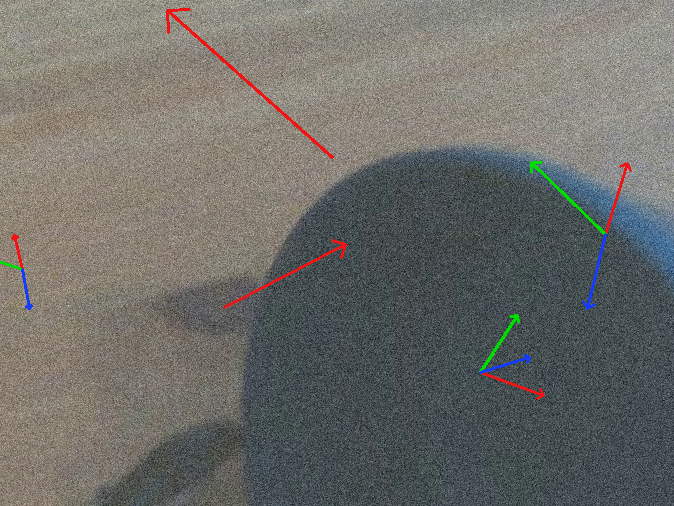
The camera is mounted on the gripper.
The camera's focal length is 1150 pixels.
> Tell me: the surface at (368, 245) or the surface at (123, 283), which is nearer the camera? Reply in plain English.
The surface at (368, 245), by the look of it.
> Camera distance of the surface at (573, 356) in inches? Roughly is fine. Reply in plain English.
The surface at (573, 356) sits about 10in away.
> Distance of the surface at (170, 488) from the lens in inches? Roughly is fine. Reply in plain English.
I'd estimate 10in.
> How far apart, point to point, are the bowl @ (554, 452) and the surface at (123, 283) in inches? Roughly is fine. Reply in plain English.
~4in
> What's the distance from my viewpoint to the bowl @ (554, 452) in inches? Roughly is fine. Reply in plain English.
Looks like 10in.
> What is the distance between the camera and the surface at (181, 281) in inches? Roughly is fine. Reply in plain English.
Close to 11in.
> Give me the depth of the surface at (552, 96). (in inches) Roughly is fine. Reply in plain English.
Roughly 12in.
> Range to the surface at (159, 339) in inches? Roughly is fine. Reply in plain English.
It's roughly 11in from the lens.
